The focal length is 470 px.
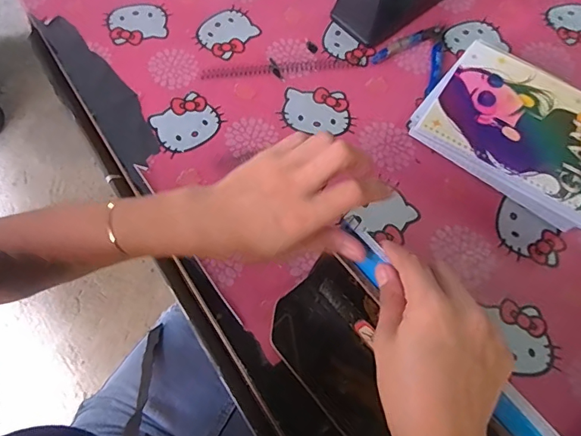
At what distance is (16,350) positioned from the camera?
1306 millimetres

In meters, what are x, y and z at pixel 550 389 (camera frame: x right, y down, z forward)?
(0.246, 0.162, 0.494)

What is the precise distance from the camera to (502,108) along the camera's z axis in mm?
529

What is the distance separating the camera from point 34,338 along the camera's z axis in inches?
51.31

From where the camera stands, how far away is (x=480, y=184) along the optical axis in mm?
572

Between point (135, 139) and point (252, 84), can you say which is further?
point (252, 84)

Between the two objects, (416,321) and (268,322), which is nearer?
(416,321)

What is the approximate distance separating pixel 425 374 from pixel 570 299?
31.7 cm

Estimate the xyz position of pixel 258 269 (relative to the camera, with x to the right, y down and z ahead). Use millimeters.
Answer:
(-36, 54, 503)

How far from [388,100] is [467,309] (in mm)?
365

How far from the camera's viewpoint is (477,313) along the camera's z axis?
0.305 m

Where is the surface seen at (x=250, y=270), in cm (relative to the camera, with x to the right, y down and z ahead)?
(-4.4, 5.5, 50.3)

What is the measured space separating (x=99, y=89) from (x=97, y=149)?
0.082 metres

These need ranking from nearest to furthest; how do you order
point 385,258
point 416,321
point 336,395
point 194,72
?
point 416,321 → point 385,258 → point 336,395 → point 194,72

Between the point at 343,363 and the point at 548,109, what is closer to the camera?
the point at 343,363

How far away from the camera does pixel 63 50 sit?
0.586 metres

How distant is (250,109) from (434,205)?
0.246 metres

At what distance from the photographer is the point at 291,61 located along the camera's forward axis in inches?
24.27

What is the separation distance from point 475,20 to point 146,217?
56.2 centimetres

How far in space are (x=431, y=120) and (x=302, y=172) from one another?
234 mm

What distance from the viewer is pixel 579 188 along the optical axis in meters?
0.500

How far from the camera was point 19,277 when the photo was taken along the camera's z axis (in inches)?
14.71

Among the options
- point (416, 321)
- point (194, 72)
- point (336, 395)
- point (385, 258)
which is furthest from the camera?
point (194, 72)
